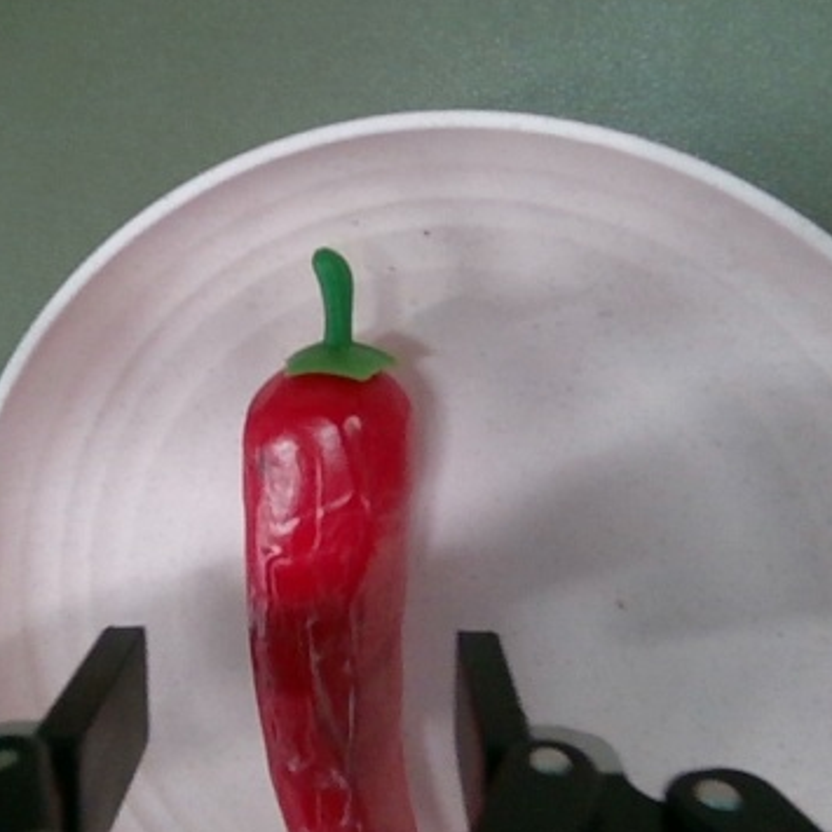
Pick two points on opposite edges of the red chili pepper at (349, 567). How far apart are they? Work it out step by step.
Real size: about 2.8 cm
Edges: (247, 572), (407, 565)
Apparent size = sqrt((407 - 247)^2 + (572 - 565)^2) = 160 px
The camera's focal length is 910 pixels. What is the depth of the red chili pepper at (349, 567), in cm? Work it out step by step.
Distance = focal length * real size / apparent size = 910 * 2.8 / 160 = 15.9 cm
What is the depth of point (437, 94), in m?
0.18
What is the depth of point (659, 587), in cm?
17.2
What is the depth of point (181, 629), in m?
0.19
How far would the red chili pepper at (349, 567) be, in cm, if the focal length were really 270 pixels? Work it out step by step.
Distance = focal length * real size / apparent size = 270 * 2.8 / 160 = 4.7 cm
